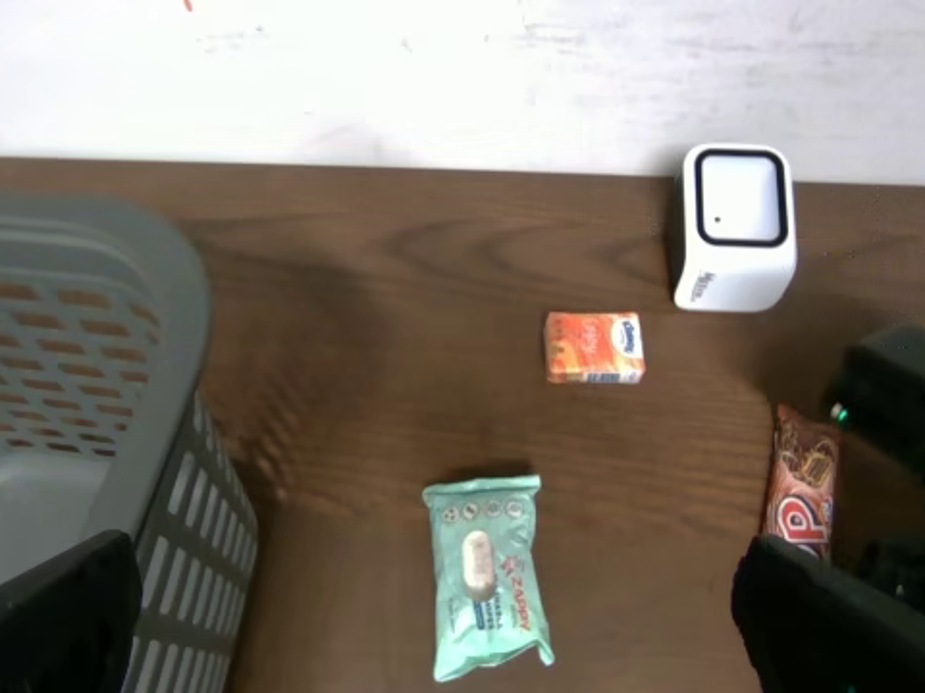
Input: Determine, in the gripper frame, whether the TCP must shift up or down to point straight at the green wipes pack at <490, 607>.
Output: Move the gripper down.
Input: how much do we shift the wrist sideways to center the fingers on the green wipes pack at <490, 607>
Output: 3.8 cm to the right, approximately.
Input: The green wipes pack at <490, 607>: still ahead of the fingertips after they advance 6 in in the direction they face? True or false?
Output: True.
